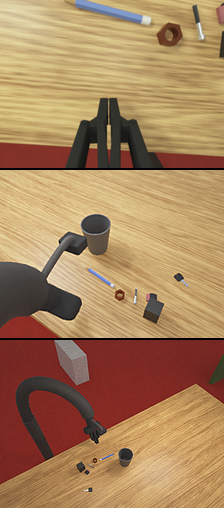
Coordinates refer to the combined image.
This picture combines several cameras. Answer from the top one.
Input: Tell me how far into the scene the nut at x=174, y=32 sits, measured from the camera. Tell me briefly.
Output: The camera is separated from the nut at x=174, y=32 by 18.7 centimeters.
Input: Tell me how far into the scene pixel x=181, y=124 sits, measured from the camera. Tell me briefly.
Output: The camera is separated from pixel x=181, y=124 by 21.3 centimeters.
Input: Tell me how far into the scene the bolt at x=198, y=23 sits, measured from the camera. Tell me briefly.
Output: The camera is separated from the bolt at x=198, y=23 by 18.7 centimeters.
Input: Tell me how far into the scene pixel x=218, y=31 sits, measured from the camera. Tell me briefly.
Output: The camera is separated from pixel x=218, y=31 by 19.8 centimeters.
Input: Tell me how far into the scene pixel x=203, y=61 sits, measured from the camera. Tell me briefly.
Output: The camera is separated from pixel x=203, y=61 by 20.2 centimeters.
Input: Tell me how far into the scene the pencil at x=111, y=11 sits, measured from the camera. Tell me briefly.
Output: The camera is separated from the pencil at x=111, y=11 by 17.5 centimeters.
